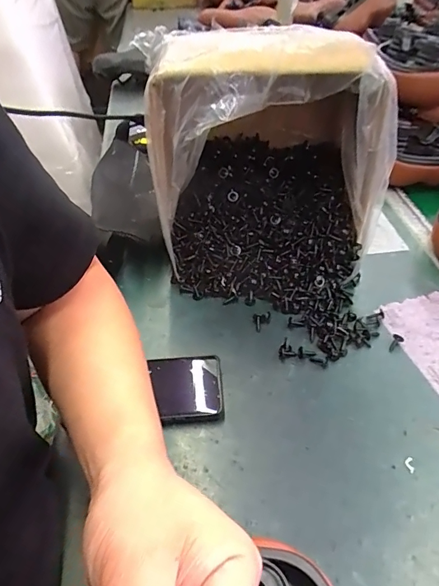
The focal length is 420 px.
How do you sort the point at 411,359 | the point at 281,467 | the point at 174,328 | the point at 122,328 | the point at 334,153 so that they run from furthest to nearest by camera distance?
the point at 334,153, the point at 174,328, the point at 411,359, the point at 281,467, the point at 122,328

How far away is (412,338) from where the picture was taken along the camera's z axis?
500 mm

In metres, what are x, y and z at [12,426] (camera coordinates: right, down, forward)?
(-0.127, 0.081, 0.258)

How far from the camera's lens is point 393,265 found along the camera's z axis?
23.41 inches

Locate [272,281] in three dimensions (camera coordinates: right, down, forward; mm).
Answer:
(70, -15, 560)

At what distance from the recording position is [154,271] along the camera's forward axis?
592 millimetres

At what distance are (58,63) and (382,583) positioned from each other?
147.3 centimetres

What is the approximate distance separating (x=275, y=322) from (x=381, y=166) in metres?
0.221

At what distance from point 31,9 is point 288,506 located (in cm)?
141.4

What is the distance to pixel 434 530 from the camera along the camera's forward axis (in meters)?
0.351

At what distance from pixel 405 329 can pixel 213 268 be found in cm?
25.2

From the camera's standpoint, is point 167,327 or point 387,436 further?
point 167,327

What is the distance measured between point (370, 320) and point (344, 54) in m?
0.295

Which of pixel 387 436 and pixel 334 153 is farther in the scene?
pixel 334 153

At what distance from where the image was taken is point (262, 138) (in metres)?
0.658

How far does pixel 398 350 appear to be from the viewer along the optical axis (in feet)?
1.599

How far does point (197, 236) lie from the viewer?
0.572 metres

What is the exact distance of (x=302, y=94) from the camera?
44.4 centimetres

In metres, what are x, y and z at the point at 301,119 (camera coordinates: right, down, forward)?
(0.108, -0.228, 0.555)

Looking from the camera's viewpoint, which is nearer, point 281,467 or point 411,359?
point 281,467

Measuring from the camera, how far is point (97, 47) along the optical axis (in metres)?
2.114

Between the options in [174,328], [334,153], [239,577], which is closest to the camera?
[239,577]

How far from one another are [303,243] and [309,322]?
0.114m
